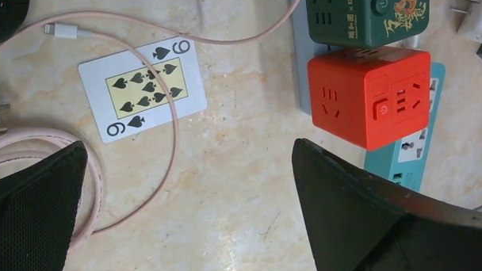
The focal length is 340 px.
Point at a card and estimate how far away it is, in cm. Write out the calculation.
Location: (123, 90)
Endpoints: (90, 104), (199, 71)
Span in pixels = √((199 - 90)² + (104 - 71)²) = 114 px
Actual span ≈ 8.6 cm
Distance = focal length · actual span / span in pixels = 340 · 8.6 / 114 = 25.6 cm
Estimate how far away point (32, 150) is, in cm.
23.4
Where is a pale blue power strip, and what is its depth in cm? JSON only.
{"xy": [396, 162], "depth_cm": 33.3}
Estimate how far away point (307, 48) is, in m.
0.277
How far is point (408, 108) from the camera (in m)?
0.239
